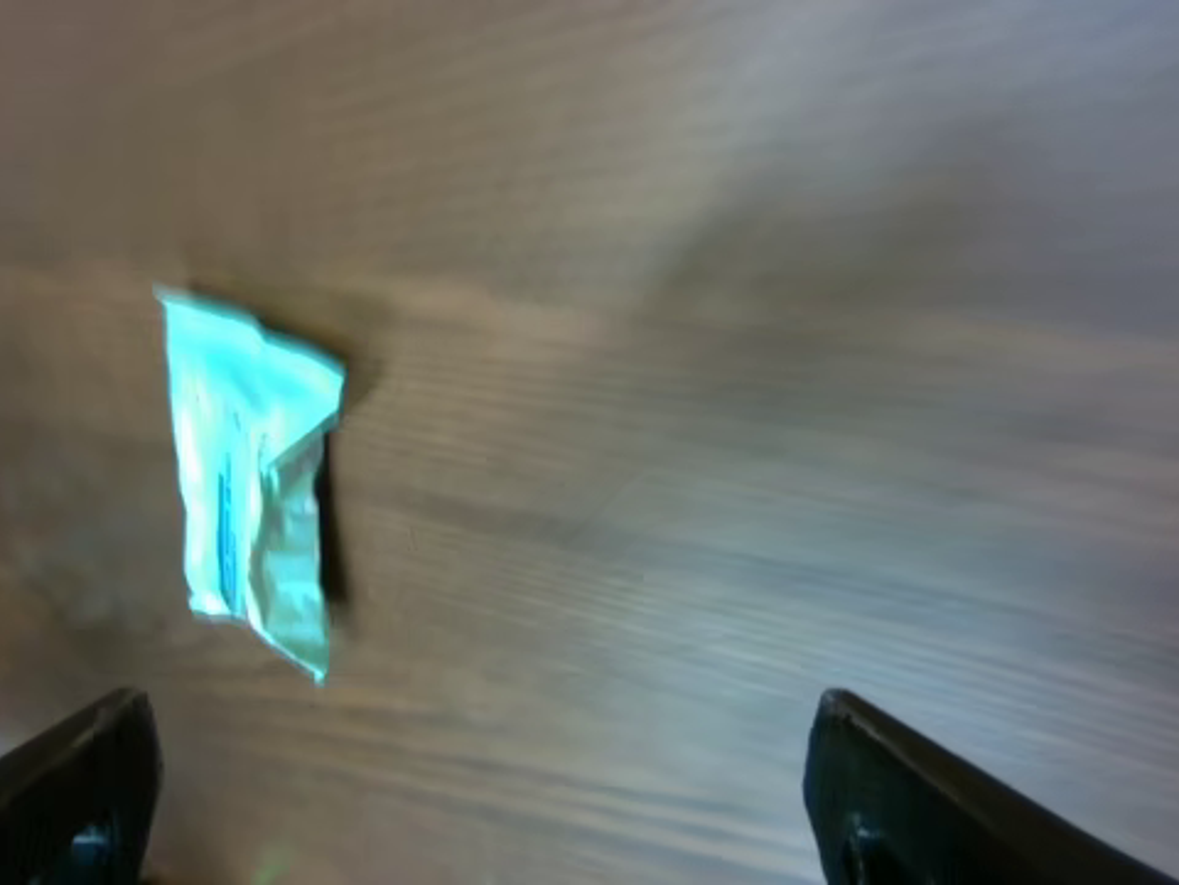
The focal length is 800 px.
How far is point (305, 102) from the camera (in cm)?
24.2
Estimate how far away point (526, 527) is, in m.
0.256
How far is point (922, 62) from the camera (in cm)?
16.9
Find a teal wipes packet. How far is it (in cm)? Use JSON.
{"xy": [254, 382], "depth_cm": 25.4}
